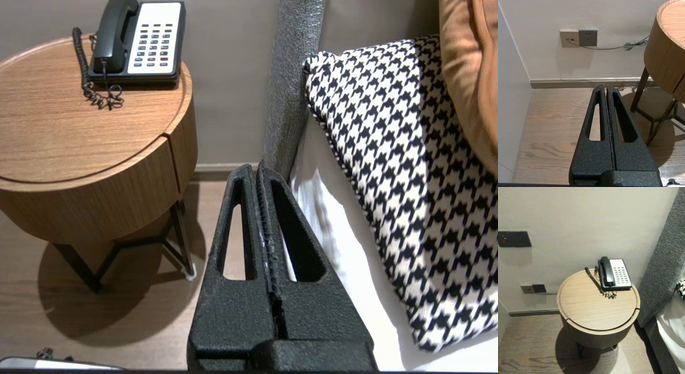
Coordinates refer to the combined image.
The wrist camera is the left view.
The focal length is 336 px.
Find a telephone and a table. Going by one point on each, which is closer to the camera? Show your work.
Telephone: pixel (139, 43), depth ≈ 58.5 cm
Table: pixel (56, 129), depth ≈ 51.6 cm
Depths: 51.6 < 58.5
Closer: table
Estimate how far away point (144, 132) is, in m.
0.512
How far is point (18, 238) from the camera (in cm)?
102.3
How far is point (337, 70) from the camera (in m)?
0.448
